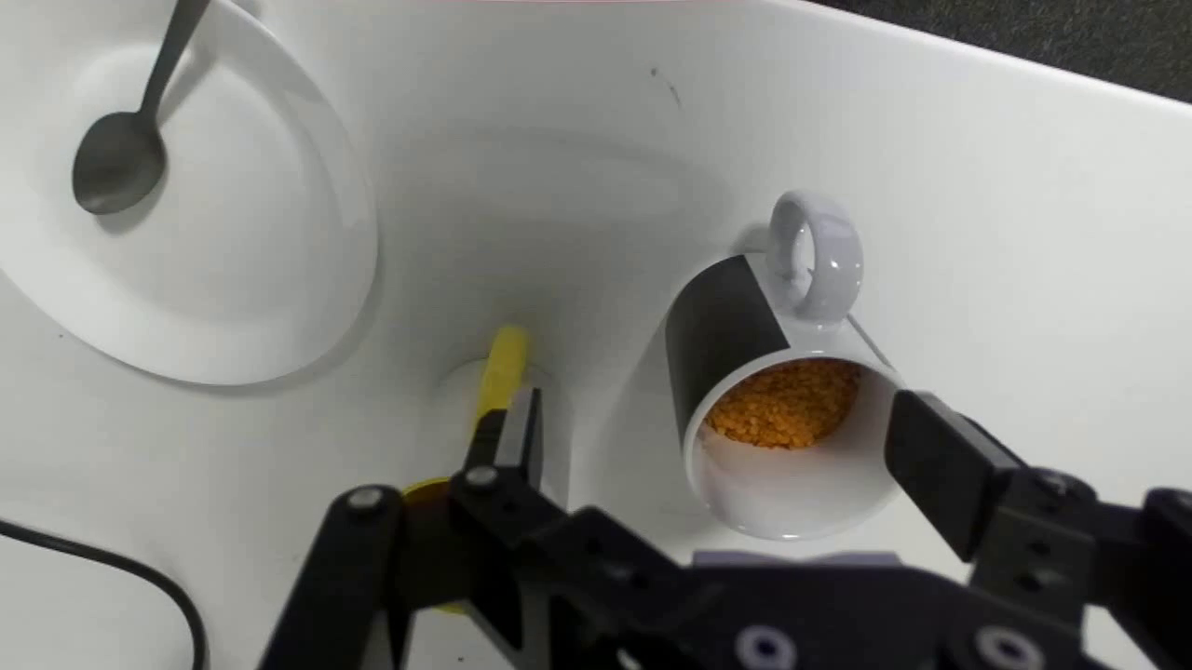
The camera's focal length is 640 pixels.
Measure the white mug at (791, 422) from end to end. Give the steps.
True span ≈ 12.5 cm
Edges: (743, 255), (824, 533)
Span in the image = √((824 - 743)² + (533 - 255)²) = 290 px
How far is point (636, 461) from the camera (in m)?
0.36
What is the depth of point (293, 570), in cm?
41.4
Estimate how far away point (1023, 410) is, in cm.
34.3
